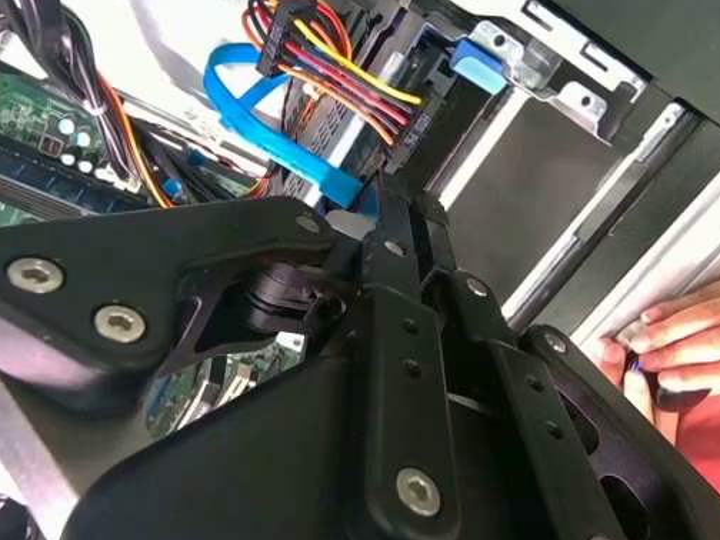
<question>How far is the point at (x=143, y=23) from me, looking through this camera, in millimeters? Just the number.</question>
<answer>292</answer>
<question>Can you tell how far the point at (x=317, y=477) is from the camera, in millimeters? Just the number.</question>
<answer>71</answer>
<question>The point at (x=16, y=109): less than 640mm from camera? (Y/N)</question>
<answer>Y</answer>
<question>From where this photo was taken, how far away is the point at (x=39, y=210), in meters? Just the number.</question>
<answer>0.316</answer>
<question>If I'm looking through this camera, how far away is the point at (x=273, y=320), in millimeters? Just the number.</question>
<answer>118</answer>
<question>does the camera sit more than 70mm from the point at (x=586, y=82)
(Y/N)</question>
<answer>Y</answer>
